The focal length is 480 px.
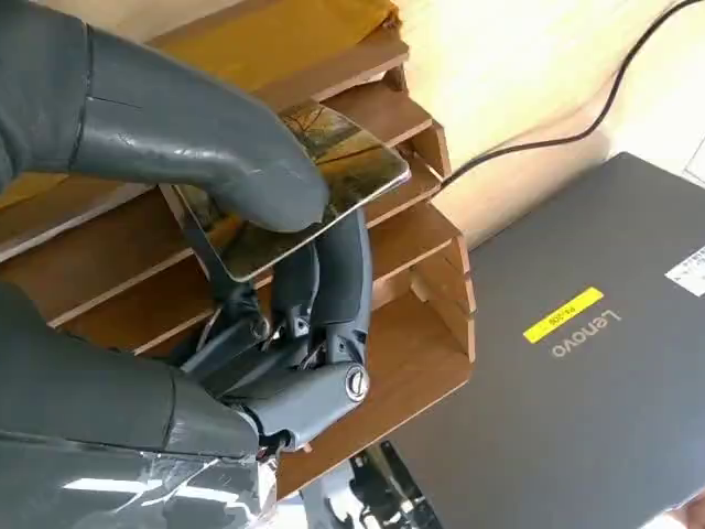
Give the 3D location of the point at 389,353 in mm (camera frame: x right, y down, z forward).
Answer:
(21, 51, 276)

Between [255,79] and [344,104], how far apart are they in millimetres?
41

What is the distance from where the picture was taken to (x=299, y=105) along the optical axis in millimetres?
168

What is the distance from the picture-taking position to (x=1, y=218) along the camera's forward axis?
145 millimetres

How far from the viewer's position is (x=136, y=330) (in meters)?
0.172

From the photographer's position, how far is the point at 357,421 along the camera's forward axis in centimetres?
25.2

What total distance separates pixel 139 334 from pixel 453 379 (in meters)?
0.168

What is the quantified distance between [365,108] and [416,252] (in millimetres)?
67

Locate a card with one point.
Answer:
(338, 187)

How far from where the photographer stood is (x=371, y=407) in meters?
0.257

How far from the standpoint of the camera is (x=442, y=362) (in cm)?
27.3

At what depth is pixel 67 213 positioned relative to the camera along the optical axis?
14.9 cm

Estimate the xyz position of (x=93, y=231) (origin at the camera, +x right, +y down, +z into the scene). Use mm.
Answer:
(-94, -12, 166)

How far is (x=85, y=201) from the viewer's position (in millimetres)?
151
